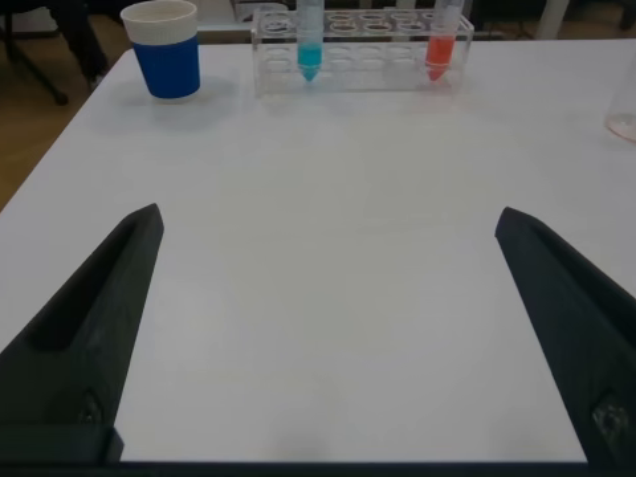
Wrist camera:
Query: How far is the point at [174, 341] from where the picture was taken? [cm]
Result: 26.0 cm
Query: Looking at this photo, is the point at [427, 245] farther from the camera than the point at [475, 143]? Answer yes or no.
Result: no
Query: Please tell me the depth of the point at [330, 151] as seen from the camera. [cm]
Result: 41.5 cm
